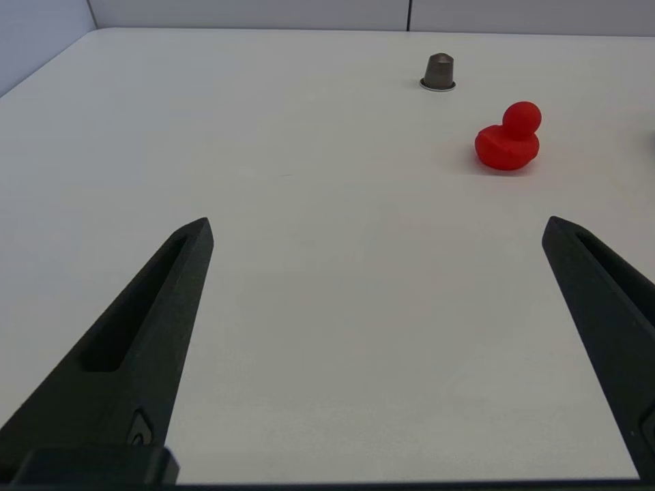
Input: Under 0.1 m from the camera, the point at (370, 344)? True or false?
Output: false
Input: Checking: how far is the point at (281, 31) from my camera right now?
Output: about 0.590 m
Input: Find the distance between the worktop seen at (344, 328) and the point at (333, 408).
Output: about 0.043 m
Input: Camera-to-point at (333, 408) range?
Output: about 0.188 m
